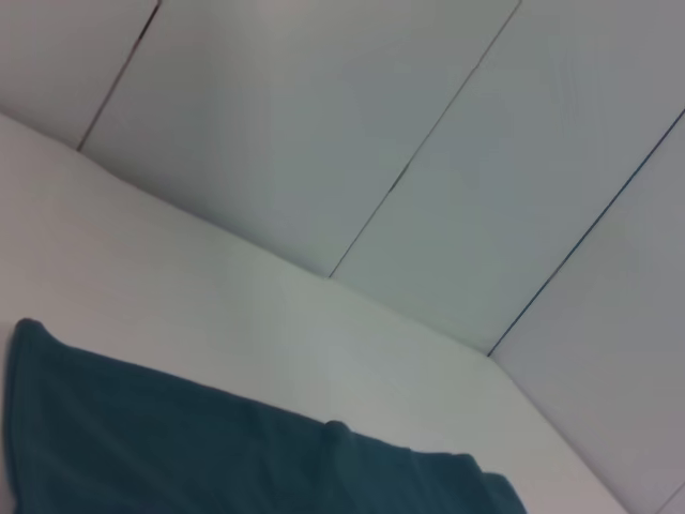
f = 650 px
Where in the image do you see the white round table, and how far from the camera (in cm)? I don't see a white round table.
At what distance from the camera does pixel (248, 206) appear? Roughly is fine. 89 centimetres
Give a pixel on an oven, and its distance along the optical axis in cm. This photo doesn't show any oven.
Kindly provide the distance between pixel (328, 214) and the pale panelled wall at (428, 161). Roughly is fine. 17 centimetres
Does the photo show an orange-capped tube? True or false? False
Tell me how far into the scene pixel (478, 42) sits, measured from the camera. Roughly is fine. 89 centimetres
